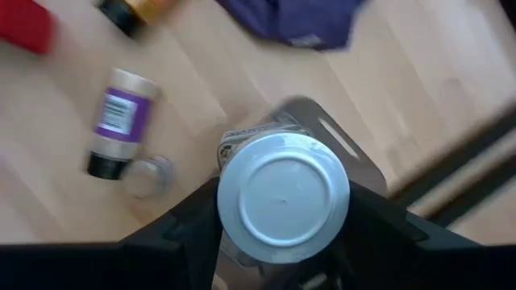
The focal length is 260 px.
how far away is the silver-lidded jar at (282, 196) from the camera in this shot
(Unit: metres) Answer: 0.082
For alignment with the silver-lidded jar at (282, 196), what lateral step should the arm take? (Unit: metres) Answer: left 0.003
